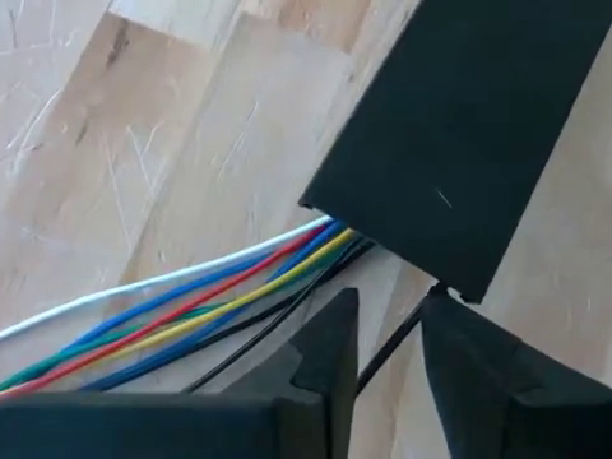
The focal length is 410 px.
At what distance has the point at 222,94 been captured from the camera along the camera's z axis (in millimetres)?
155

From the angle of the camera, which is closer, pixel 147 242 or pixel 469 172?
pixel 469 172

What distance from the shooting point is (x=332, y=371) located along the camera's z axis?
0.06 metres

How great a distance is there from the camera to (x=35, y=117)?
0.494ft

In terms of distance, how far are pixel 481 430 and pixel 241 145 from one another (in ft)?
0.39

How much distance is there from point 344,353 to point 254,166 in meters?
0.09

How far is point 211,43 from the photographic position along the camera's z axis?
0.16 meters

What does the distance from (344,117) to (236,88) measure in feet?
0.14

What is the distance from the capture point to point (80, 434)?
0.04 meters

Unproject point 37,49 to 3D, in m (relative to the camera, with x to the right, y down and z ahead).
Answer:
(-0.093, -0.063, 0.154)

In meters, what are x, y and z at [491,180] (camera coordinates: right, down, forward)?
(0.047, -0.012, 0.100)

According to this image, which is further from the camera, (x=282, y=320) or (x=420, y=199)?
(x=282, y=320)

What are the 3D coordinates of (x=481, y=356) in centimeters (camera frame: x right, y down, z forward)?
(2.9, 2.1, 6.6)

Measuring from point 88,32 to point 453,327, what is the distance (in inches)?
6.28

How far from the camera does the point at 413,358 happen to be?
0.14 metres

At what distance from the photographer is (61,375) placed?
0.14 m

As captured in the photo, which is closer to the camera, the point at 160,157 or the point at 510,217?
the point at 510,217

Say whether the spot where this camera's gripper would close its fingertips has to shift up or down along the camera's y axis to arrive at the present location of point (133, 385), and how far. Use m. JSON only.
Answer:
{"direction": "down", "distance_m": 0.031}

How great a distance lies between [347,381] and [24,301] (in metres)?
0.12

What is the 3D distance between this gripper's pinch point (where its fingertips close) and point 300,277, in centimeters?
4.5

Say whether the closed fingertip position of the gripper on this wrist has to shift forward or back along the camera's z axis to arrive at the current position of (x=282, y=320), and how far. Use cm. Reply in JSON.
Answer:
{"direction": "forward", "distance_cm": 3.6}

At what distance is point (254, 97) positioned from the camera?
0.16 metres

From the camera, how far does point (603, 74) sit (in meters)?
0.17

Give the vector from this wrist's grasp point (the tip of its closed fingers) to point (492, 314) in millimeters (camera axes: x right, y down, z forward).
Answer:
(48, 12, 40)

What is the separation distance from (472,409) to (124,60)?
0.16m
